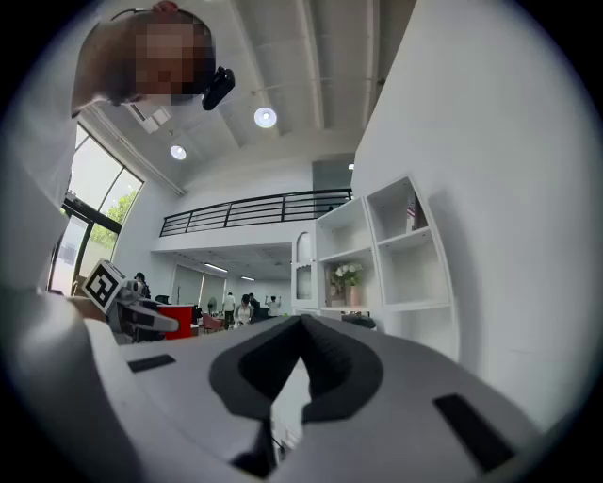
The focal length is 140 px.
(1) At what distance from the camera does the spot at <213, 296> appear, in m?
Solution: ~5.73 metres
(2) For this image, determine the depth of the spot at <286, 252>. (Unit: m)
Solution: ~3.27 metres
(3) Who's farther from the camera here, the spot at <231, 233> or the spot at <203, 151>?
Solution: the spot at <203, 151>
